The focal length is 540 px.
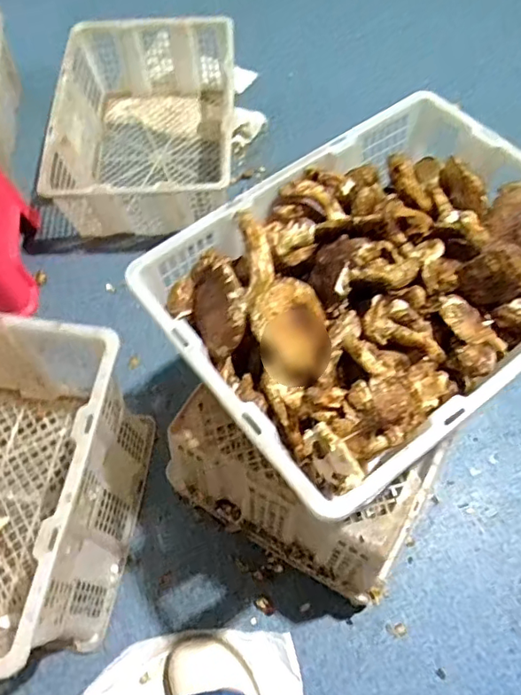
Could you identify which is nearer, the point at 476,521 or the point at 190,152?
the point at 476,521

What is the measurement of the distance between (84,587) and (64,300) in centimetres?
53.9

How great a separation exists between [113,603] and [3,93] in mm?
1079

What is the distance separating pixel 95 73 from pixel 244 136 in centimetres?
38.8

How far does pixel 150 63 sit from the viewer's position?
4.169 ft

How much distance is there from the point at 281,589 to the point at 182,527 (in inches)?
6.88

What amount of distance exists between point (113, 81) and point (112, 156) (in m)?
0.213

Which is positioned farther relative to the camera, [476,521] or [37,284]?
[37,284]

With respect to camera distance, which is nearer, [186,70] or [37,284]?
[37,284]

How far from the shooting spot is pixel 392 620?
30.01 inches

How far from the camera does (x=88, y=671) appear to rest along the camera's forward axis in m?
0.761

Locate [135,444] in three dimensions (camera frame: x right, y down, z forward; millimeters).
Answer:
(-199, 154, 861)

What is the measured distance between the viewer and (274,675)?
73.6 centimetres

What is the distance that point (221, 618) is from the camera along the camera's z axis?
2.547 feet

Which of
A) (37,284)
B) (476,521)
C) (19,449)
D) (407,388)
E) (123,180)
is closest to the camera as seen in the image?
(407,388)

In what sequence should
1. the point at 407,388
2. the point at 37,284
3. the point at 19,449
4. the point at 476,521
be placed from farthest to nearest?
the point at 37,284 > the point at 476,521 > the point at 19,449 > the point at 407,388

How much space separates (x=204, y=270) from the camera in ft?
1.879

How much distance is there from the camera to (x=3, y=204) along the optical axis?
999 mm

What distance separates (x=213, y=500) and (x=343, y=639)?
265mm

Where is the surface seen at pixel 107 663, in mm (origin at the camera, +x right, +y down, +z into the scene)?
(-216, 446, 764)

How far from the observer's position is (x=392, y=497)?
0.629 meters

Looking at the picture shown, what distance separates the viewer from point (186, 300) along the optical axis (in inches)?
23.55

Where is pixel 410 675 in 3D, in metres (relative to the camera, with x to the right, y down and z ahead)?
(0.203, 0.443, 0.733)
